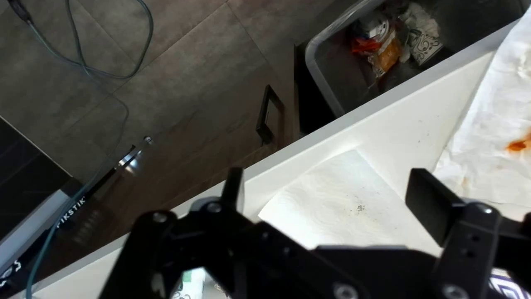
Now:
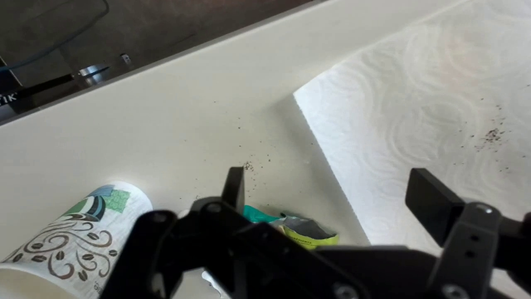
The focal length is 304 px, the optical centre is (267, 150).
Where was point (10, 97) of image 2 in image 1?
[81, 201]
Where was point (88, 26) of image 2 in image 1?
[111, 123]
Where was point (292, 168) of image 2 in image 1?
hidden
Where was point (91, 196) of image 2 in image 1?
hidden
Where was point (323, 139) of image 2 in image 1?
[279, 227]
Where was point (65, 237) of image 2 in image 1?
out of view
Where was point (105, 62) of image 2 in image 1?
[130, 145]
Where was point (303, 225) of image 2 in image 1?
hidden
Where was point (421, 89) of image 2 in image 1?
[317, 197]
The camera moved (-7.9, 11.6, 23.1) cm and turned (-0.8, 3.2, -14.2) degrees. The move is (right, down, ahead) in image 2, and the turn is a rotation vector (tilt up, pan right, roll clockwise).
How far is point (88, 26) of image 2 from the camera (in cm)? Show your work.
Same point in image 1: (111, 123)
Lens distortion: small
Corrected for the turn = (111, 123) rotated by (0.8, -3.2, 14.2) degrees = (101, 77)
Disparity in y = 77 - 26 = 51 px
Pixels from centre = 77 - 150 = -73 px
Depth = (focal length * move down - pixels from centre * move ahead) / disparity = (304 * 11.6 - (-73) * 23.1) / 51 = (3526.4 - (-1686.3)) / 51 = 5212.7 / 51 = 102.2 cm
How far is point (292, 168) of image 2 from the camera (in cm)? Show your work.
Same point in image 1: hidden, so can't triangulate
Depth ≈ 26.2 cm
